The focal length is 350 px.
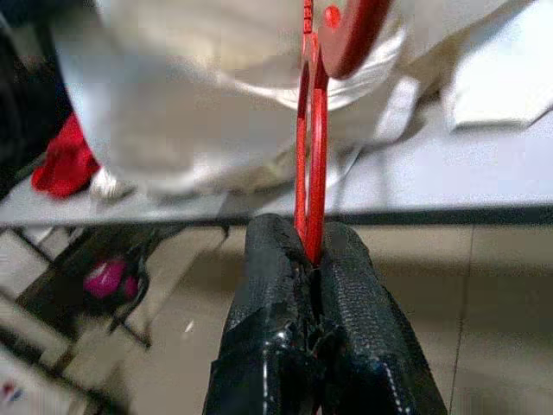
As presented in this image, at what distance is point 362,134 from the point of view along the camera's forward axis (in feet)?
0.876

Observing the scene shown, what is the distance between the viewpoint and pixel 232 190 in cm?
31.7

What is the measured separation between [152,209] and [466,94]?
320mm

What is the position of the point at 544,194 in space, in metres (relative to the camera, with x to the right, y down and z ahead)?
(0.134, -0.004, 0.173)

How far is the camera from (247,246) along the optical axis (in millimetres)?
77

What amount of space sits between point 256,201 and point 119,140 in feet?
0.378

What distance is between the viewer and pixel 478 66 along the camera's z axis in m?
0.233

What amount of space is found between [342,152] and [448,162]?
81 mm

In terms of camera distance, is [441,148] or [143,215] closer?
[441,148]

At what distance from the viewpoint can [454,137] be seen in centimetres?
23.6

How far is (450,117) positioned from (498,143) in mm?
36

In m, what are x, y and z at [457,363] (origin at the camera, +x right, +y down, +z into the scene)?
(0.409, 0.361, 0.779)

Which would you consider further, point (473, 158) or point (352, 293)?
point (473, 158)

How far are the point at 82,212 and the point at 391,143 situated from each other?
1.393 feet

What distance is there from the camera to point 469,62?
9.28 inches

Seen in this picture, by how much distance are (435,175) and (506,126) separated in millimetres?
56

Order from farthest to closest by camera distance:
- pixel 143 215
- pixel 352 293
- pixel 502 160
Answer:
1. pixel 143 215
2. pixel 502 160
3. pixel 352 293

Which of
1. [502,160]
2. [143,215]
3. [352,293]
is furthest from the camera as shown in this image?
[143,215]

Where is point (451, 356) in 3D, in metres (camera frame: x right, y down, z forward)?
(0.400, 0.349, 0.787)

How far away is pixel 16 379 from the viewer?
941mm

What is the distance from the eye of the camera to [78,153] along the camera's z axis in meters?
0.520

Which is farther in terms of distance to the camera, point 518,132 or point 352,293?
point 518,132

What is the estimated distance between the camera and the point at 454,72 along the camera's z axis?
24.1cm
